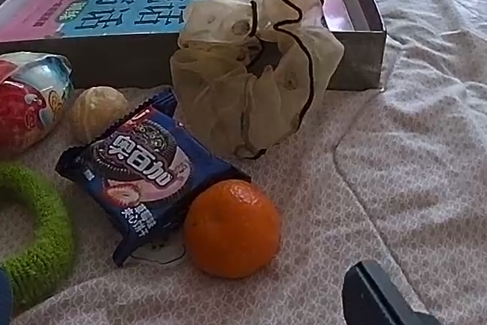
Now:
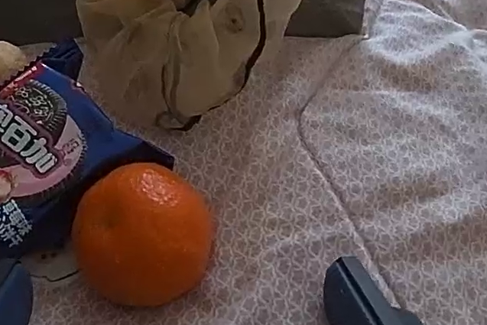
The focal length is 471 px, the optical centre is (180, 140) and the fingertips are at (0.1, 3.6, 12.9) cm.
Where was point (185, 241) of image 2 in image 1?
[267, 231]
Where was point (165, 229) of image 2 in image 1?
[256, 222]
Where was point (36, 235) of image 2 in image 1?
[157, 228]
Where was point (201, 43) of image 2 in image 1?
[268, 98]
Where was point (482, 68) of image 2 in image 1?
[468, 114]
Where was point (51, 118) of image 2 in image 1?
[165, 148]
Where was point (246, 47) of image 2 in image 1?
[299, 101]
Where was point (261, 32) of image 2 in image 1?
[310, 90]
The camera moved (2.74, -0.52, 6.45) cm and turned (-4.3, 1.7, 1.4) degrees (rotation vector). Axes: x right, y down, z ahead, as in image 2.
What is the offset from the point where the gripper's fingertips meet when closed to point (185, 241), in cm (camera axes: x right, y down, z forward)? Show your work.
Same point in image 1: (267, 231)
Lens distortion: small
Corrected for the turn = (267, 231) rotated by (4.3, -1.7, -1.4) degrees = (253, 192)
Disparity in x = 253 - 185 = 68 px
Pixels from centre = 253 - 180 = 73 px
Depth = (focal length * move right - pixels from centre * move ahead) / disparity = (471 * 2.74 - 73 * 6.45) / 68 = (1290.54 - 470.85) / 68 = 819.69 / 68 = 12.1 cm
Right of the camera = (x - centre x) * depth / focal length = (185 - 180) * 12.1 / 471 = 0.1 cm
Down from the camera = (y - centre y) * depth / focal length = (241 - 140) * 12.1 / 471 = 2.6 cm
From the fingertips = (right, down, depth) - fingertips = (0.1, 2.6, 12.1) - (0.1, 3.6, 12.9) = (0.0, -1.0, -0.8) cm
If I closed now, would that point be between the fingertips? maybe
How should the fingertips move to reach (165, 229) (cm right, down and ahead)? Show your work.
Same point in image 1: (256, 222)
Lens distortion: small
Corrected for the turn = (256, 222) rotated by (4.3, -1.7, -1.4) degrees = (243, 184)
Disparity in x = 243 - 165 = 78 px
Pixels from centre = 243 - 180 = 63 px
Depth = (focal length * move right - pixels from centre * move ahead) / disparity = (471 * 2.74 - 63 * 6.45) / 78 = (1290.54 - 406.35) / 78 = 884.19 / 78 = 11.3 cm
Right of the camera = (x - centre x) * depth / focal length = (165 - 180) * 11.3 / 471 = -0.4 cm
Down from the camera = (y - centre y) * depth / focal length = (229 - 140) * 11.3 / 471 = 2.1 cm
From the fingertips = (right, down, depth) - fingertips = (-0.4, 2.1, 11.3) - (0.1, 3.6, 12.9) = (-0.5, -1.5, -1.6) cm
If I closed now, would that point be between the fingertips? no
